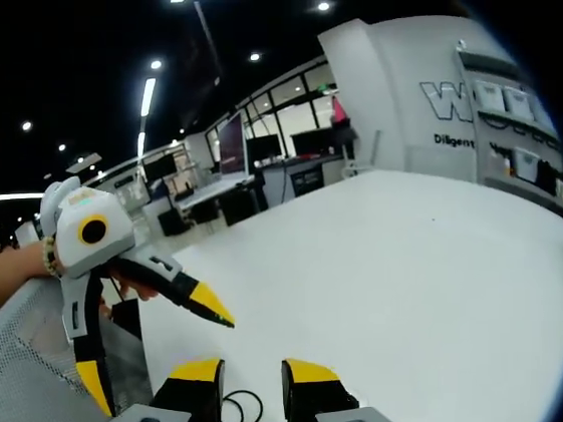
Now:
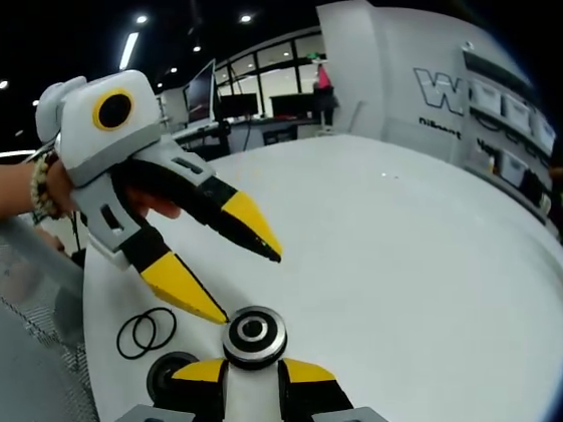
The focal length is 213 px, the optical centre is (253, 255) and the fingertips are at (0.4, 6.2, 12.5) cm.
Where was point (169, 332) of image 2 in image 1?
[256, 414]
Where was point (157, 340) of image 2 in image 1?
out of view
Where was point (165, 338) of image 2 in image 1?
[253, 420]
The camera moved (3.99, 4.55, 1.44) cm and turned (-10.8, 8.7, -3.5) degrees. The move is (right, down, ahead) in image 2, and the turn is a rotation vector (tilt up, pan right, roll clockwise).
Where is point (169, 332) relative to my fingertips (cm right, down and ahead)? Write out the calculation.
Match in image 1: (256, 414)
Lens distortion: too large to triangulate
Depth by eye ≈ 15.5 cm
Right of the camera ≈ -6.8 cm
Down from the camera ≈ 6.2 cm
From the fingertips = (right, down, depth) − fingertips = (-6.8, 6.2, 15.5) − (0.4, 6.2, 12.5) = (-7.2, 0.0, 3.0) cm
Would closing now pinch that exact spot? no
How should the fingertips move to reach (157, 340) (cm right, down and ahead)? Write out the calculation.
Match in image 1: out of view, so can't triangulate
Depth by eye ≈ 14.9 cm
Right of the camera ≈ -7.8 cm
Down from the camera ≈ 6.8 cm
From the fingertips = (right, down, depth) − fingertips = (-7.8, 6.8, 14.9) − (0.4, 6.2, 12.5) = (-8.2, 0.6, 2.4) cm
Would closing now pinch that exact spot? no
